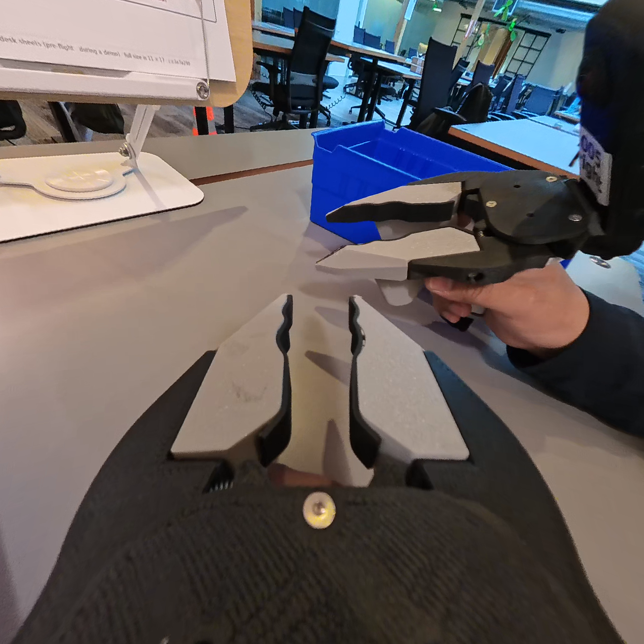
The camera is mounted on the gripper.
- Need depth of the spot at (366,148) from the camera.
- Estimated at 421 millimeters.
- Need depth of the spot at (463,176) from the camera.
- Estimated at 199 millimeters.
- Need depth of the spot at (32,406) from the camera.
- Estimated at 159 millimeters.
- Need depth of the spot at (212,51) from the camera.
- Estimated at 252 millimeters.
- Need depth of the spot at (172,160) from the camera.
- Estimated at 412 millimeters.
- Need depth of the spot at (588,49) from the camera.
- Estimated at 113 millimeters.
